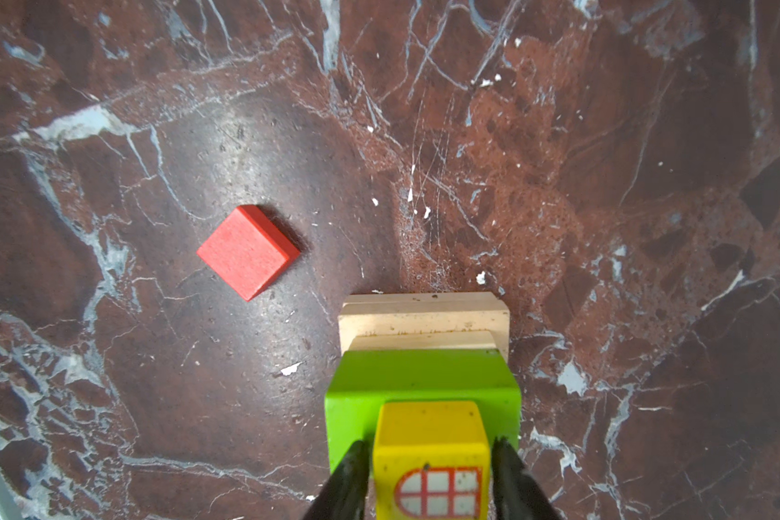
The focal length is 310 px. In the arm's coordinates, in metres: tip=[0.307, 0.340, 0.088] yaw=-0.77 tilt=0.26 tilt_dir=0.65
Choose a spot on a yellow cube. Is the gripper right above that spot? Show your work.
Yellow cube: at (430, 443)
Spot straight below the gripper: (423, 455)
Offset right in the picture ≈ 0.002 m
Offset up in the picture ≈ 0.016 m
Picture right, in the arm's axes = (cos(yaw), sin(yaw)) = (cos(-0.77), sin(-0.77)) = (0.718, -0.696)
Picture up, in the arm's axes = (-sin(yaw), cos(yaw)) = (0.696, 0.718)
Move = offset right · picture right + offset up · picture up = 0.002 · (0.718, -0.696) + 0.016 · (0.696, 0.718) = (0.013, 0.010) m
Target = tip + move = (0.307, 0.340) + (0.013, 0.010) = (0.320, 0.350) m
Distance to move = √(0.013² + 0.010²) = 0.016 m
Lined up (within 0.02 m)? 0.016 < 0.02, so yes
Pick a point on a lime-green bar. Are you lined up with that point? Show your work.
Lime-green bar: at (378, 377)
Spot straight below the gripper: (423, 455)
Offset right in the picture ≈ -0.014 m
Offset up in the picture ≈ 0.017 m
Picture right, in the arm's axes = (cos(yaw), sin(yaw)) = (cos(-0.77), sin(-0.77)) = (0.718, -0.696)
Picture up, in the arm's axes = (-sin(yaw), cos(yaw)) = (0.696, 0.718)
Move = offset right · picture right + offset up · picture up = -0.014 · (0.718, -0.696) + 0.017 · (0.696, 0.718) = (0.002, 0.022) m
Target = tip + move = (0.307, 0.340) + (0.002, 0.022) = (0.309, 0.362) m
Distance to move = √(0.002² + 0.022²) = 0.022 m
Lined up (within 0.02 m)? 0.022 ≥ 0.02, so no
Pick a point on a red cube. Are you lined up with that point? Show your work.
Red cube: at (246, 251)
Spot straight below the gripper: (423, 455)
Offset right in the picture ≈ -0.078 m
Offset up in the picture ≈ 0.051 m
Picture right, in the arm's axes = (cos(yaw), sin(yaw)) = (cos(-0.77), sin(-0.77)) = (0.718, -0.696)
Picture up, in the arm's axes = (-sin(yaw), cos(yaw)) = (0.696, 0.718)
Move = offset right · picture right + offset up · picture up = -0.078 · (0.718, -0.696) + 0.051 · (0.696, 0.718) = (-0.021, 0.091) m
Target = tip + move = (0.307, 0.340) + (-0.021, 0.091) = (0.286, 0.431) m
Distance to move = √((-0.021)² + 0.091²) = 0.093 m
Lined up (within 0.02 m)? 0.093 ≥ 0.02, so no
